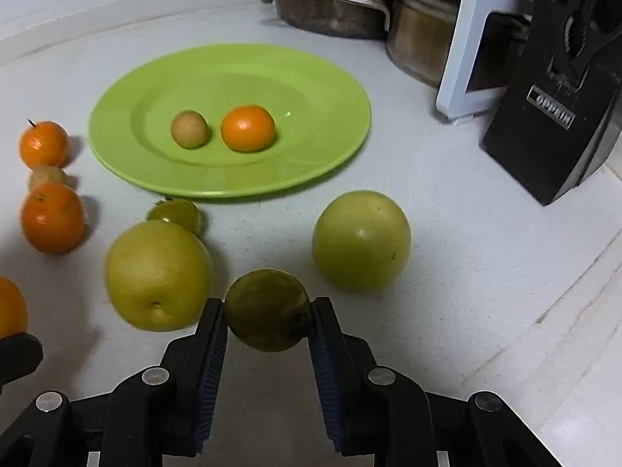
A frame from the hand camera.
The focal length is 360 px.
For the green plate near column 320, row 158, the stationary target, which direction must the small tan fruit near column 189, row 128 be moved horizontally in the image?
Answer:
right
In comparison to the green plate near column 320, row 158, how is the small dark green fruit near column 267, row 310 placed relative to the camera: closer or farther?
Answer:
closer
Which way, up or down in the image, would the small tan fruit near column 189, row 128 have to slide to end up at the small dark green fruit near column 267, row 310?
Answer:
down
Is the small tan fruit near column 189, row 128 less wide than 2 inches? True or false?
Answer:
True
In camera depth, does carrying the small tan fruit near column 189, row 128 to the small dark green fruit near column 267, row 310 take it farther from the lens or closer to the lens?
Answer:
closer
